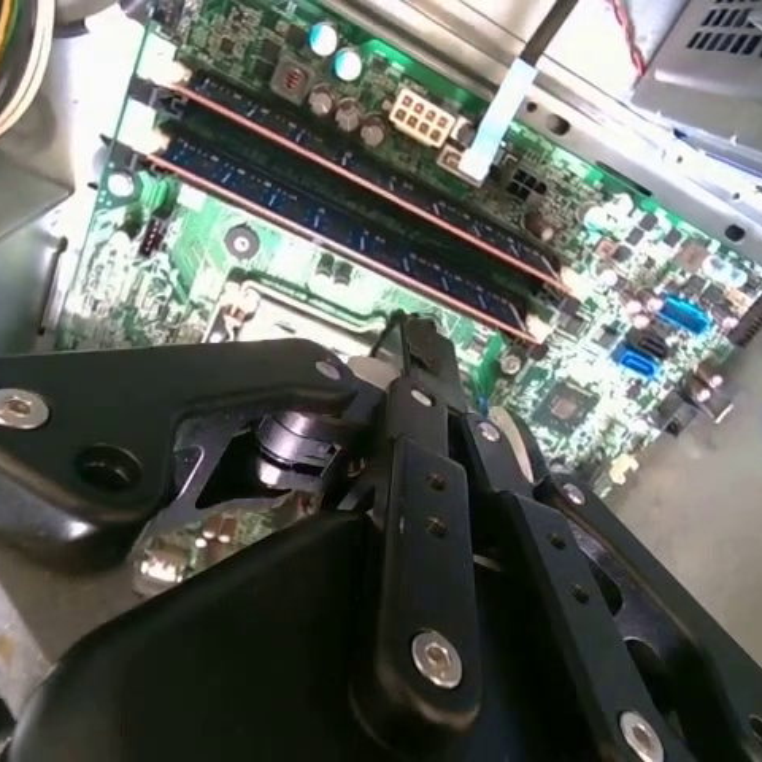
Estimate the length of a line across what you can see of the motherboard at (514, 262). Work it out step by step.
Physical size: about 24.8 cm
Edge pixels: (109, 154), (758, 328)
Apparent size = sqrt((758 - 109)^2 + (328 - 154)^2) = 672 px
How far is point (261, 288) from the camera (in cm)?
22.9
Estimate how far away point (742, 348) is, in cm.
25.3
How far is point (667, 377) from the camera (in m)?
0.26
